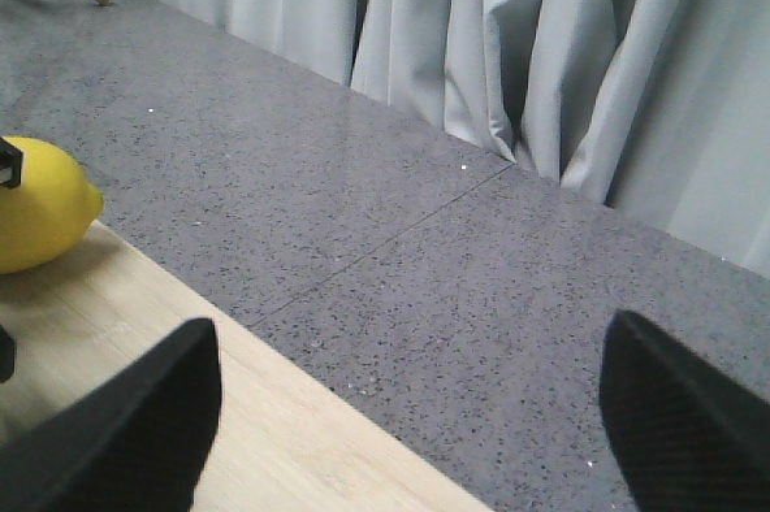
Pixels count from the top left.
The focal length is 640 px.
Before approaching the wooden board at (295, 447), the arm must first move 50mm to the left and 119mm down.
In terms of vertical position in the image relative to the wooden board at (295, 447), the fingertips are further up.
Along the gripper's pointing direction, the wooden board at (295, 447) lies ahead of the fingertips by 108mm.
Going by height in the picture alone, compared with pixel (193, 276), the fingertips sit lower.
